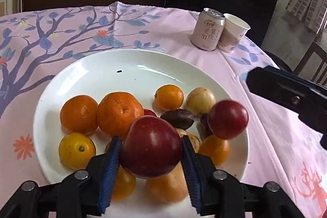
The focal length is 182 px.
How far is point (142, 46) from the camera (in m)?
0.36
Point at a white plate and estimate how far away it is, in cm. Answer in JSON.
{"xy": [123, 58], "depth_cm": 28.2}
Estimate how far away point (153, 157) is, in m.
0.10
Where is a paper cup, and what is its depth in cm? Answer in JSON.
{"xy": [235, 32], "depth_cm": 37.1}
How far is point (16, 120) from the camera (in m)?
0.19
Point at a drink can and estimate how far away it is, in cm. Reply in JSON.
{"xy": [207, 33], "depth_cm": 37.3}
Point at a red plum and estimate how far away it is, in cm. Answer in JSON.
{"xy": [152, 152], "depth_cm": 9.6}
